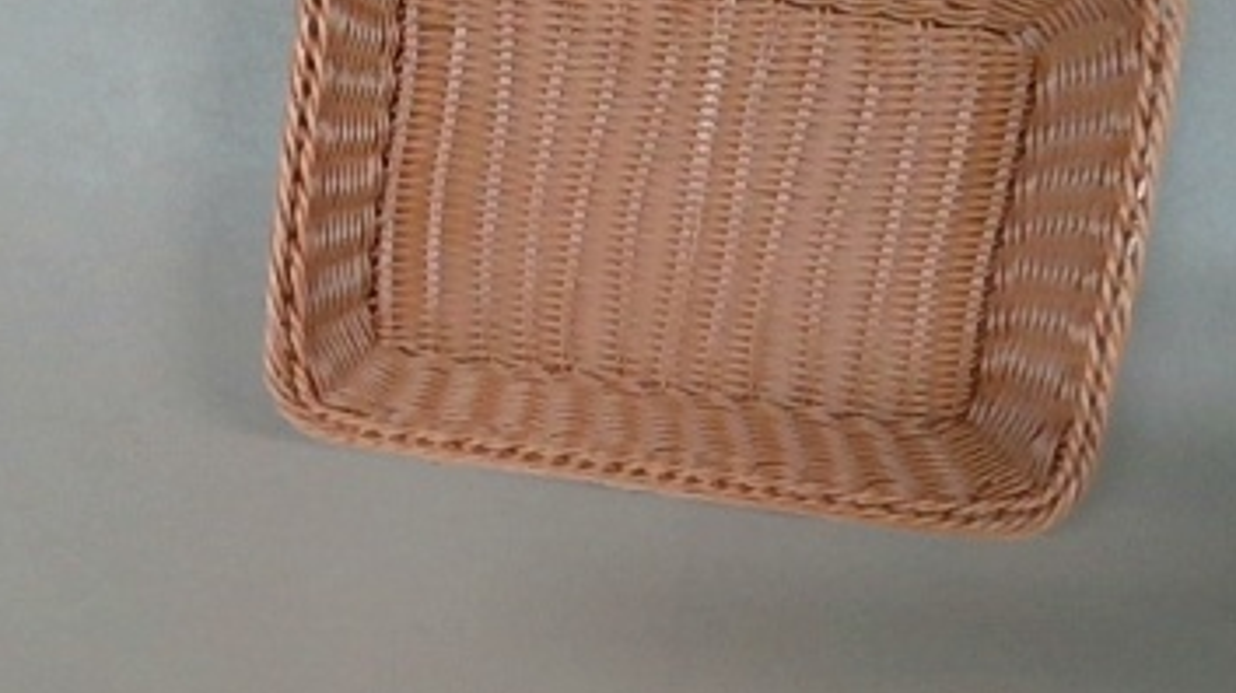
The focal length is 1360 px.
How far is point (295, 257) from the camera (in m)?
0.55
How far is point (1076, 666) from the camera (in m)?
0.63
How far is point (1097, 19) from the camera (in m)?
0.54
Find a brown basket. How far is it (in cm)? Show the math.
Position in the image: (709, 180)
Endpoints: (288, 117), (1143, 243)
Apparent span = √((1143 − 288)² + (243 − 117)²) = 864 px
Actual span ≈ 34.3 cm
Depth = focal length × actual span / apparent span = 1360 × 34.3 / 864 = 54.0 cm
